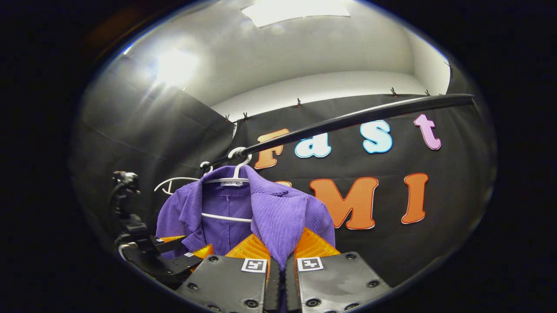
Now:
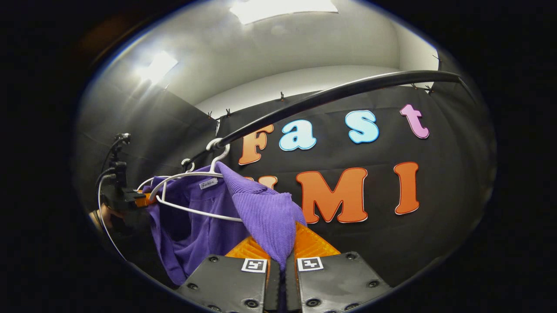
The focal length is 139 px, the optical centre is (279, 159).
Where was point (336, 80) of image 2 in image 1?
[351, 87]
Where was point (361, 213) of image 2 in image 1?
[369, 221]
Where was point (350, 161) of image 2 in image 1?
[362, 170]
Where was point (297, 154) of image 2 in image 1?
[312, 161]
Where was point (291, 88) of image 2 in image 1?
[308, 94]
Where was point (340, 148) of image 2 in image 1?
[354, 158]
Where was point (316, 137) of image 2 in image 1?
[331, 145]
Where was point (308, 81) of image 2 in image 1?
[324, 87]
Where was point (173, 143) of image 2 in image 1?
[190, 145]
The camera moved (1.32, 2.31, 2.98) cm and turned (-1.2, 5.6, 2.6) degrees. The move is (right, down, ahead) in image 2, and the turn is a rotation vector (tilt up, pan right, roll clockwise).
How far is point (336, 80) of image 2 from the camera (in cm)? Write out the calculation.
Match in image 1: (351, 87)
Lens distortion: too large to triangulate
Depth by eye ≈ 125.4 cm
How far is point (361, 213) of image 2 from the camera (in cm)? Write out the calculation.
Match in image 1: (369, 221)
Lens distortion: too large to triangulate
Depth by eye ≈ 53.6 cm
